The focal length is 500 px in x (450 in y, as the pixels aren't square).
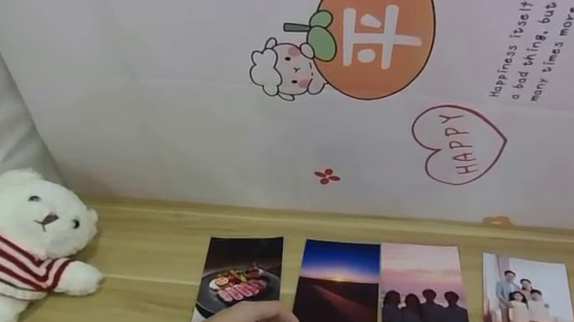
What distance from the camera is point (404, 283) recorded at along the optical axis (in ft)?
2.004

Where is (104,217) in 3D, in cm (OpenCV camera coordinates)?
(-26.7, 9.2, 73.4)

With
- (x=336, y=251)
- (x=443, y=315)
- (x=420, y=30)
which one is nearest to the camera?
(x=420, y=30)

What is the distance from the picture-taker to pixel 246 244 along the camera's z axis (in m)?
0.683

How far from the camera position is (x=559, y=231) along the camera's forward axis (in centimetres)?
68.7

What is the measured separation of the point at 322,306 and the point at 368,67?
12.38 inches

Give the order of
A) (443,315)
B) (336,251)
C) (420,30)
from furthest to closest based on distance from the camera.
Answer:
(336,251), (443,315), (420,30)

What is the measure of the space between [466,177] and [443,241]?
0.106 metres

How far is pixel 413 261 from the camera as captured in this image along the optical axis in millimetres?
640

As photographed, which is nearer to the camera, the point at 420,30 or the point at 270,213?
the point at 420,30

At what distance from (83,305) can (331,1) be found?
0.486 meters

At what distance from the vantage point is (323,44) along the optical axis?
533 mm

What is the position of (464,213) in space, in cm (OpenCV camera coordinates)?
(24.9, 8.2, 68.8)

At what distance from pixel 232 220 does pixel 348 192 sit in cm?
17.2

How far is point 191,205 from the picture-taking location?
748mm

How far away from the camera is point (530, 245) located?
668mm

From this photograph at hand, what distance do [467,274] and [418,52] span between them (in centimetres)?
31.7

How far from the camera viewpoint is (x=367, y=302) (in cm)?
59.0

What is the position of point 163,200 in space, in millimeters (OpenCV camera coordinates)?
(-183, 67, 746)

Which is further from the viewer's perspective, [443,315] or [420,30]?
[443,315]

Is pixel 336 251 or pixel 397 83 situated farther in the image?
pixel 336 251

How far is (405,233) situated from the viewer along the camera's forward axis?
0.687m

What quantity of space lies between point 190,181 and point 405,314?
356mm
